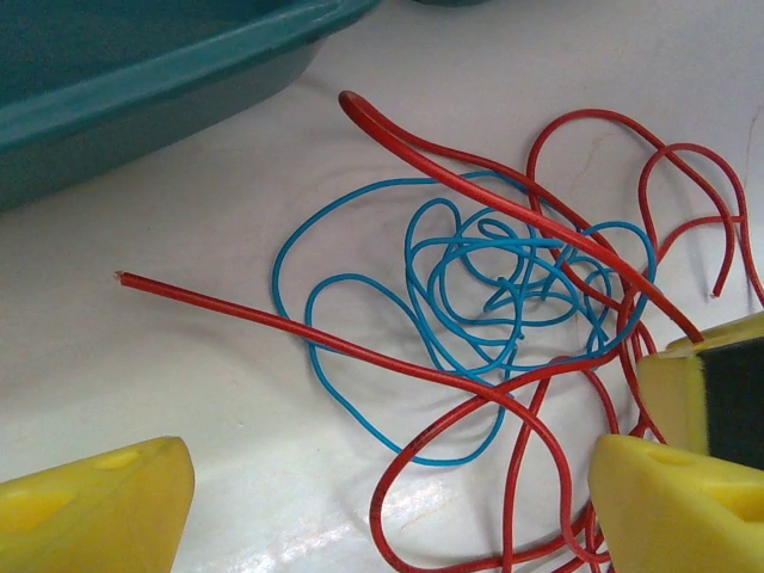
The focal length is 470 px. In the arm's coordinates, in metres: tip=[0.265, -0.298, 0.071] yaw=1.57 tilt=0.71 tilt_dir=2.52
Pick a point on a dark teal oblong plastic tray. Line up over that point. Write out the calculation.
Dark teal oblong plastic tray: at (110, 80)
Spot straight below the gripper: (312, 420)
Gap right in the image ≈ -0.050 m
Gap up in the image ≈ 0.060 m
Image right, in the arm's axes = (cos(yaw), sin(yaw)) = (cos(1.57), sin(1.57)) = (0.001, 1.000)
Image up, in the arm's axes = (-sin(yaw), cos(yaw)) = (-1.000, 0.001)
Move = gap right * image right + gap up * image up = -0.050 * (0.001, 1.000) + 0.060 * (-1.000, 0.001) = (-0.060, -0.050) m
Goal = tip + move = (0.265, -0.298) + (-0.060, -0.050) = (0.205, -0.348) m
Distance to move = sqrt((-0.060)^2 + (-0.050)^2) = 0.078 m
Lined up already (within 0.02 m)? 0.078 >= 0.02, so no
